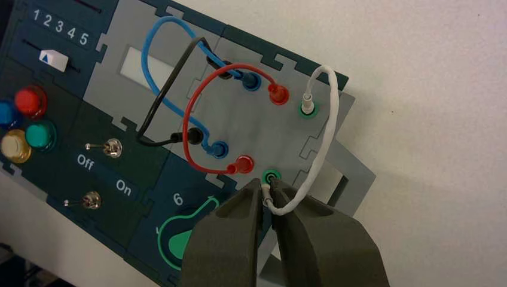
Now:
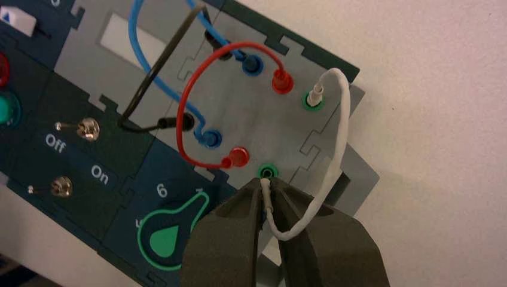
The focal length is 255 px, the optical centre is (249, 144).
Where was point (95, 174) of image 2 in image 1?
[120, 188]
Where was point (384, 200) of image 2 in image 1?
[392, 200]
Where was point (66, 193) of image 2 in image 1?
[95, 205]
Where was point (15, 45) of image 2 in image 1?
[52, 80]
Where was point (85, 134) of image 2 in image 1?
[110, 153]
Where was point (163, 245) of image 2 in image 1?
[180, 248]
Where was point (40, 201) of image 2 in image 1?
[74, 214]
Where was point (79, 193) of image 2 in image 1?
[106, 205]
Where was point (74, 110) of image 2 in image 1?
[100, 132]
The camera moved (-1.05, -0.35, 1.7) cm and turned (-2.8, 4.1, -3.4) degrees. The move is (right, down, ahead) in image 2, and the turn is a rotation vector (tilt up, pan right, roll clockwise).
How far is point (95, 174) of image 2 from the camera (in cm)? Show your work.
Match in image 1: (120, 188)
Lens distortion: small
Corrected for the turn = (120, 188) rotated by (2.8, -4.1, 3.4) degrees = (95, 168)
Shift in y = 168 − 174 = -6 px, too small to triangulate
Estimated depth ≈ 19.1 cm
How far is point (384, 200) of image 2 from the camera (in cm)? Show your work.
Match in image 1: (392, 200)
Lens distortion: small
Corrected for the turn = (392, 200) rotated by (2.8, -4.1, 3.4) degrees = (365, 193)
Shift in x = 365 − 384 = -19 px
Pixels from centre = 365 − 249 = 116 px
Depth = (focal length × move right − pixels from centre × move ahead) / shift = (255 × (-1.05) − 116 × 1.7) / (-19) = (-267.75 − 197.2) / (-19) = -464.95 / (-19) = 24.5 cm
